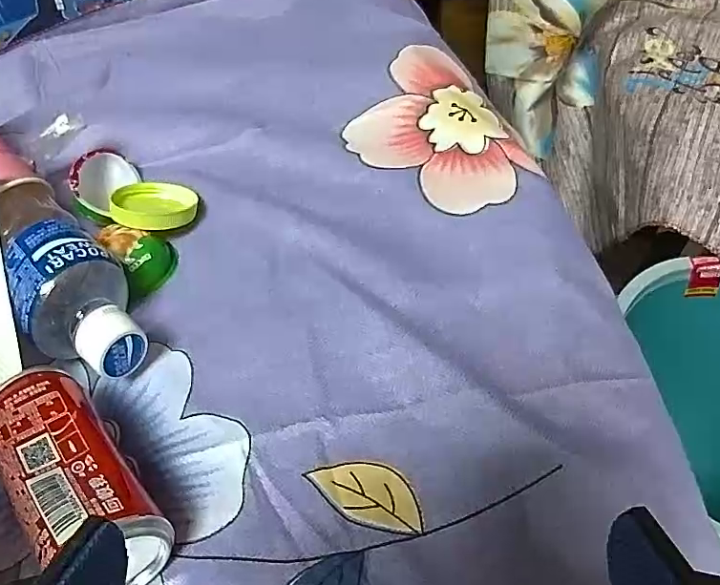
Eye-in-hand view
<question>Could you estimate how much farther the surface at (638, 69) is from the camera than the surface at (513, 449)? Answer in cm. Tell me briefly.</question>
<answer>My estimate is 27.9 cm.</answer>
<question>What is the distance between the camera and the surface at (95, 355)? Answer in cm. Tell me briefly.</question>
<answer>I'd say 24.9 cm.</answer>
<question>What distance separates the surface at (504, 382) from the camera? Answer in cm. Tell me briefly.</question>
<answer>Close to 26.4 cm.</answer>
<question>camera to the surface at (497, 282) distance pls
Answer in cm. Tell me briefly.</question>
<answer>I'd estimate 30.5 cm.</answer>
